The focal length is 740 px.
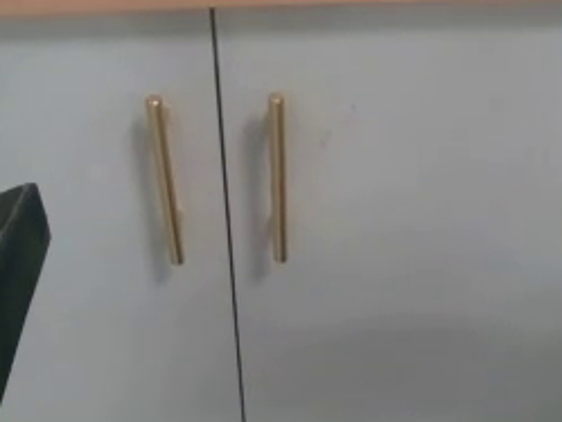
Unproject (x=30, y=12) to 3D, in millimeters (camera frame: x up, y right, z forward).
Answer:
(118, -149, 438)

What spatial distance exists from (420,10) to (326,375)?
1.213ft

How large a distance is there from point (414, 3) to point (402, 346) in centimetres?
33.7

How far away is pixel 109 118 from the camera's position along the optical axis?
497mm

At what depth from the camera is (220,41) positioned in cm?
46.4

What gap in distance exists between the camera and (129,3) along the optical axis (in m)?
0.437

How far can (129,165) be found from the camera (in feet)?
1.719

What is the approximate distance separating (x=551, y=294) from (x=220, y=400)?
32.4 cm

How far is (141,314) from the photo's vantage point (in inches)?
24.62

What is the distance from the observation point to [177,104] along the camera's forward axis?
0.493 metres

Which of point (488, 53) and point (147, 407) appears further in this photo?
point (147, 407)

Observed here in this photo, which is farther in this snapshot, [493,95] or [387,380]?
[387,380]

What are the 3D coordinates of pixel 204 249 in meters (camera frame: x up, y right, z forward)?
(-0.030, -0.061, 0.583)

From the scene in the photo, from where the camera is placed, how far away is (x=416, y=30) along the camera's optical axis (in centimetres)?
47.1

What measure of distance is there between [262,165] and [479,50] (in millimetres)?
167

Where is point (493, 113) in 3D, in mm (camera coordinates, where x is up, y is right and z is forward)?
(67, 148, 518)

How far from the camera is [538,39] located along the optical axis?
481mm

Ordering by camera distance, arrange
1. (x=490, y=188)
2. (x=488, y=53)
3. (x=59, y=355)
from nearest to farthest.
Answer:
(x=488, y=53)
(x=490, y=188)
(x=59, y=355)

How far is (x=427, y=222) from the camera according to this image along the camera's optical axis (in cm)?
58.1

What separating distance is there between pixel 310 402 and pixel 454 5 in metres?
0.420

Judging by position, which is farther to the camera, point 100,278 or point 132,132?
point 100,278

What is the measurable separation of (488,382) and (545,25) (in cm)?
38.0

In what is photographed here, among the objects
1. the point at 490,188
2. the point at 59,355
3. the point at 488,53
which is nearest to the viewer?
the point at 488,53
